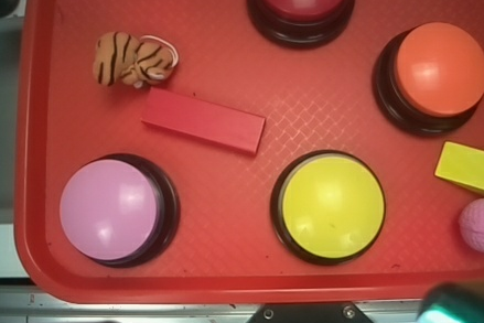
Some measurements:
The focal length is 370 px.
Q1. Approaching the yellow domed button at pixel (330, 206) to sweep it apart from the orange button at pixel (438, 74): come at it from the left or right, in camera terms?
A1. right

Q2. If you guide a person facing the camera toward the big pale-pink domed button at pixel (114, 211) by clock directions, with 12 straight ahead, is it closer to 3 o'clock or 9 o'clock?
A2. 3 o'clock

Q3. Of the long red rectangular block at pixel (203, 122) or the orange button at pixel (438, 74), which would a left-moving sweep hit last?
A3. the long red rectangular block

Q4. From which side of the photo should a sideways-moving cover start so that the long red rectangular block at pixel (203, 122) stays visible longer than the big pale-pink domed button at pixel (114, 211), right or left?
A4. left

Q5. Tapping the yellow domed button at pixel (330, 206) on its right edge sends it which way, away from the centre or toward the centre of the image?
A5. toward the centre

